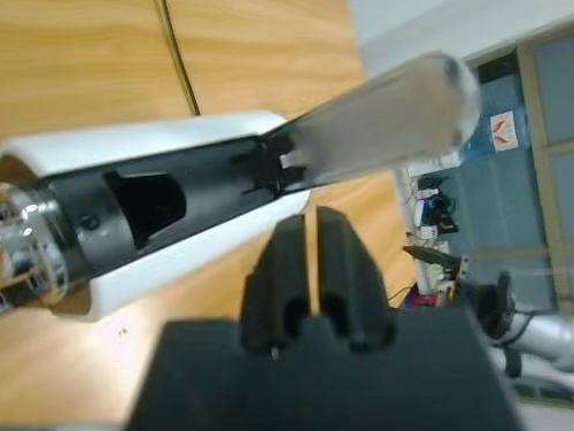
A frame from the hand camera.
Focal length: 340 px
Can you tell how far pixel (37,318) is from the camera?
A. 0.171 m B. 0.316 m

B

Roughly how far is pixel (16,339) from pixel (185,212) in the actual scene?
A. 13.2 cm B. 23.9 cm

B

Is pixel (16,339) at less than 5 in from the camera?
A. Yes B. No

B

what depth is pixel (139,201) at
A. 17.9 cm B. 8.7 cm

A

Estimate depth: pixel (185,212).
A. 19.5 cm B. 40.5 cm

A

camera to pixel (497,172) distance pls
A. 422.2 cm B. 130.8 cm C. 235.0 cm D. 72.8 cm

C

